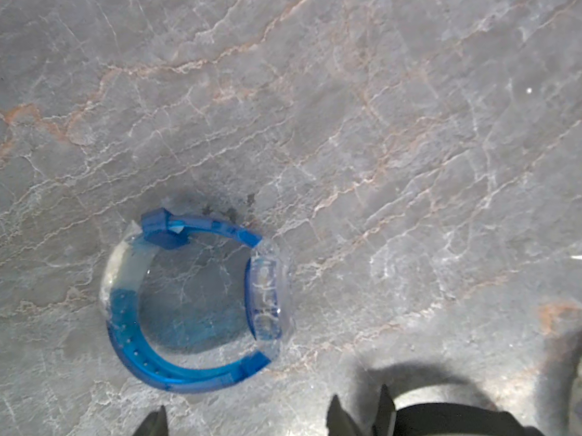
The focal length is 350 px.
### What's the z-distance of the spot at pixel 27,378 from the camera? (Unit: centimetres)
Approximately 14.5 centimetres.

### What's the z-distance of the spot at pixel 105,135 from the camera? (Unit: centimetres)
Approximately 15.1 centimetres.

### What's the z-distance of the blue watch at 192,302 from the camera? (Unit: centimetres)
Approximately 15.4 centimetres.

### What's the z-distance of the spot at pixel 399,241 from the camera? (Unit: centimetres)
Approximately 16.3 centimetres.

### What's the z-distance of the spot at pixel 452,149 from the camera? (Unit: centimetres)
Approximately 16.6 centimetres.

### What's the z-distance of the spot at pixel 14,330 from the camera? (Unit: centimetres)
Approximately 14.5 centimetres.

